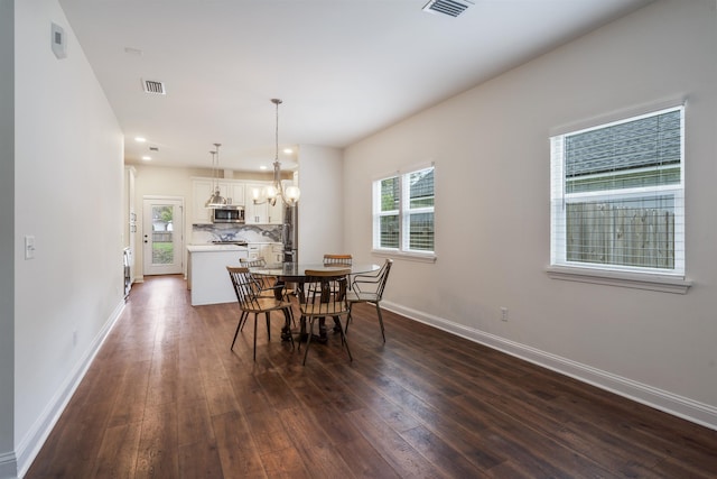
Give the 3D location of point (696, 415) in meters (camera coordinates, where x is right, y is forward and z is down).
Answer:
(2.13, 2.24, 1.11)

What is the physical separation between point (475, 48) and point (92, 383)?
4.18 m

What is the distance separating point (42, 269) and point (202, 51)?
2125 millimetres

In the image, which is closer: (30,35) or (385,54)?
(30,35)

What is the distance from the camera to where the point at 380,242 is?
224 inches

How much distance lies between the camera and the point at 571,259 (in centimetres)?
302

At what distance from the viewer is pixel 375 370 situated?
3.05 meters

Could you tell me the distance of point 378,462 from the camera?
184 cm

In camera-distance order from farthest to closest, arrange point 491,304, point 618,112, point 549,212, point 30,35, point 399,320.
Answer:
point 399,320 → point 491,304 → point 549,212 → point 618,112 → point 30,35

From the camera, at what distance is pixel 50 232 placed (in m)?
2.30

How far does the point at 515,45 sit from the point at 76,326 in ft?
14.2

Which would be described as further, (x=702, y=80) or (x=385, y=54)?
(x=385, y=54)

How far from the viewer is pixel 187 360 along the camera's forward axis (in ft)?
10.8

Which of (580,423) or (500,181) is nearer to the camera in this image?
(580,423)

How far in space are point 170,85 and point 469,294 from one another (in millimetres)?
3957

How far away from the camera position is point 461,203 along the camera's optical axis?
4.06 meters

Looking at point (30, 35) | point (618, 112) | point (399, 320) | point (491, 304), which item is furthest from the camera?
point (399, 320)

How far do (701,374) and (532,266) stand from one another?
1.31 meters

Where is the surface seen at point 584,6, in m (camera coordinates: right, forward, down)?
(1.57, 2.48, -1.62)

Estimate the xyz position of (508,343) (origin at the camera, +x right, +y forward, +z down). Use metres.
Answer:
(1.46, 3.48, 1.02)

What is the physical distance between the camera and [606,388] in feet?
8.83

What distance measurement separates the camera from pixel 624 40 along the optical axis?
2.59 meters

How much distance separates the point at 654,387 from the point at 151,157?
8.74 m
